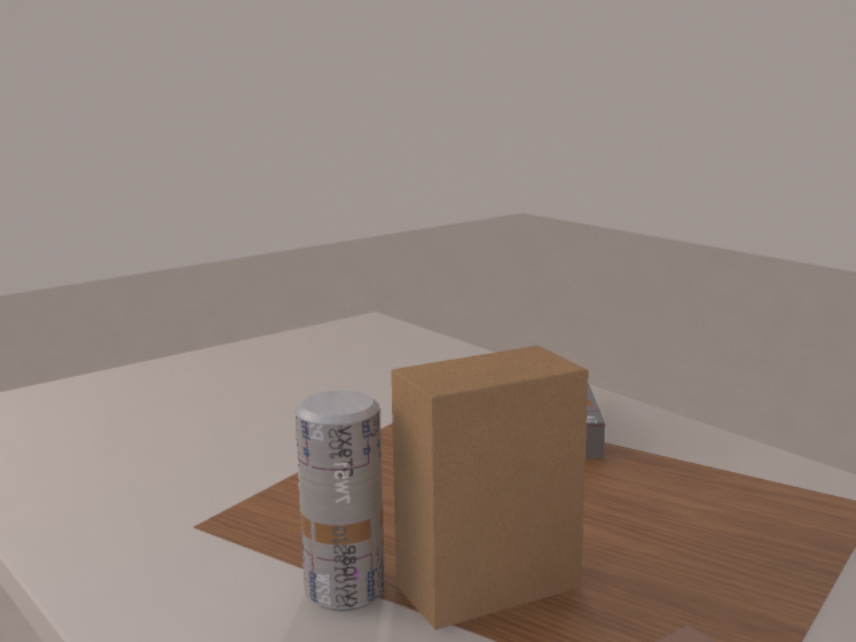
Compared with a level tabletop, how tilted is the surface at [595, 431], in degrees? 90
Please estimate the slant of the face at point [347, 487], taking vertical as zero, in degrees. 0
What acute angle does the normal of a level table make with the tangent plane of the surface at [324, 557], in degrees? 0
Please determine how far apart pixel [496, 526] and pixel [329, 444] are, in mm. 116
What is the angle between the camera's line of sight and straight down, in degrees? 74
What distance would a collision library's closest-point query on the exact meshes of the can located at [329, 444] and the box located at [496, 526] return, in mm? 8
